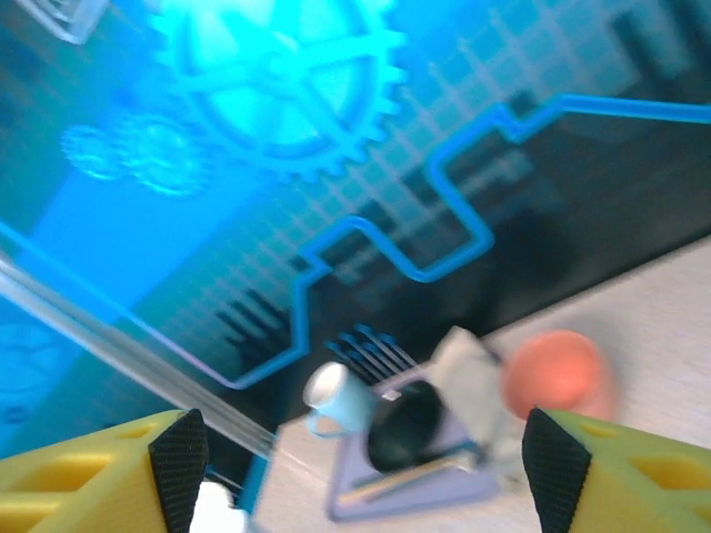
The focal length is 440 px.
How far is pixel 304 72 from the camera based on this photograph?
1.608ft

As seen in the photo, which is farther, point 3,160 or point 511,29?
point 3,160

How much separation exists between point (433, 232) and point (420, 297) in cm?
11.6

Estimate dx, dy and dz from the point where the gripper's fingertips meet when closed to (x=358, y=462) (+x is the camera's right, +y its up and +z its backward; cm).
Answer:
(0.1, -27.0, -59.6)

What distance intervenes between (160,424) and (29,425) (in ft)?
2.624

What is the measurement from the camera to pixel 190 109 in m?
0.537

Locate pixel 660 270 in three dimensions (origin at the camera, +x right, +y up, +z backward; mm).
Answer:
(383, 1, -544)

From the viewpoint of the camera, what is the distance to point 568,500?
0.075 metres

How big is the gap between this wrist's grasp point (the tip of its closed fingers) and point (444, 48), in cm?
45.7

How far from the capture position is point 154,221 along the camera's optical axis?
0.652 m

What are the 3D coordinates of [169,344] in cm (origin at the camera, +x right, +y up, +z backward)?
(-35.9, -14.1, -82.9)

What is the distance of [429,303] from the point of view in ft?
2.185

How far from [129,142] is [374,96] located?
0.337m

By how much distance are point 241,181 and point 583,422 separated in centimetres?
56.4

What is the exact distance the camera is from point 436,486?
55.9cm

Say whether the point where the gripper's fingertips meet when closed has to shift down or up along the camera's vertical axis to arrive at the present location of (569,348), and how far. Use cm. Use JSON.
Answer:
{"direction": "down", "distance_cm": 5.3}

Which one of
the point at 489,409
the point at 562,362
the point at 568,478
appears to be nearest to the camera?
the point at 568,478

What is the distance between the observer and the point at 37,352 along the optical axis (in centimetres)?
73.6

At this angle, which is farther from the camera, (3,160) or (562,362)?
(3,160)

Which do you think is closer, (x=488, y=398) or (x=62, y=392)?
(x=488, y=398)

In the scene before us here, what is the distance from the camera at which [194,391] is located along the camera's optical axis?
0.887m

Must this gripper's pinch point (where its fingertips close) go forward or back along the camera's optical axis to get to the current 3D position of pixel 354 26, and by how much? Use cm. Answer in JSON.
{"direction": "forward", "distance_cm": 36.0}

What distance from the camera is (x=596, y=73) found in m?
0.444

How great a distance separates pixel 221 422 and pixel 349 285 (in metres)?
0.467

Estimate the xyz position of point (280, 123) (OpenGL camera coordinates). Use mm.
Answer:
(-94, 180, -531)

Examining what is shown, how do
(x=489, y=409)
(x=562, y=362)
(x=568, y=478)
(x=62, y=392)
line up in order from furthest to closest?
1. (x=62, y=392)
2. (x=489, y=409)
3. (x=562, y=362)
4. (x=568, y=478)

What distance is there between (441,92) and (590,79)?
0.152m
